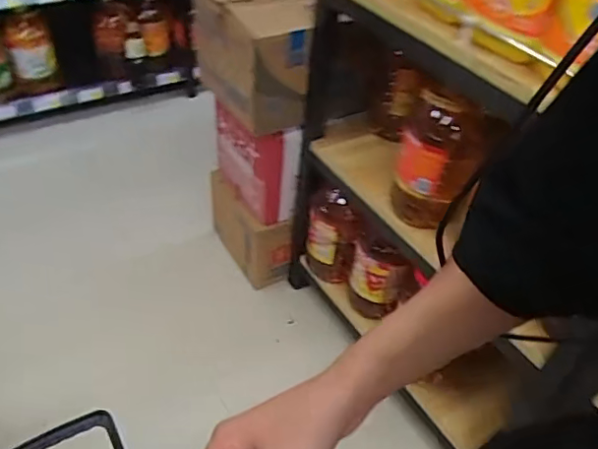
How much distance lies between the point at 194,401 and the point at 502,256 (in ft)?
4.17

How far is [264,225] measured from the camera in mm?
1481

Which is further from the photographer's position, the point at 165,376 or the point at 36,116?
the point at 36,116

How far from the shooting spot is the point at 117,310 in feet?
4.92

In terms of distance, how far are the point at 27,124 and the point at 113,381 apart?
1116 millimetres

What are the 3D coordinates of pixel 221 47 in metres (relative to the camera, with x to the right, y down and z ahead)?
(-0.166, -0.380, 1.189)

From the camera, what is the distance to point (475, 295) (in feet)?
1.27

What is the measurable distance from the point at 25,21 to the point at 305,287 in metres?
1.28

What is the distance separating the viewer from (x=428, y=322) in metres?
0.38

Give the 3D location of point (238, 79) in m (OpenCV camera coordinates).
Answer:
(-0.129, -0.311, 1.182)

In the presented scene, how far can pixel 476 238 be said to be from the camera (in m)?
0.39

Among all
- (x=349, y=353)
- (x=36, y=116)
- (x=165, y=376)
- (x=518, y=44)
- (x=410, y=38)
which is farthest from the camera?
(x=36, y=116)

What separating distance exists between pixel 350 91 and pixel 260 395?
2.760 feet

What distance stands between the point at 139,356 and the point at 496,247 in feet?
4.12

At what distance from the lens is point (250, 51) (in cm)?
108.8

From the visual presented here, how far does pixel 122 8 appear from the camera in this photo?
193.8 cm

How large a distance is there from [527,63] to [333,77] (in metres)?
0.54

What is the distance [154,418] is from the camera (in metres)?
1.48

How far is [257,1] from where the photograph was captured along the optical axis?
120.7cm

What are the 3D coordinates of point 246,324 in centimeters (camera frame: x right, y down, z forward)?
(-14.5, 27.5, 152.1)

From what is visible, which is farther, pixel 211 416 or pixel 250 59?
pixel 211 416

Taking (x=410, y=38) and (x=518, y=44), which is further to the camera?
(x=410, y=38)

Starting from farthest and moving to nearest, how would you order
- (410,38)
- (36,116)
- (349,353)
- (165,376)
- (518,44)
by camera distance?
1. (36,116)
2. (165,376)
3. (410,38)
4. (518,44)
5. (349,353)
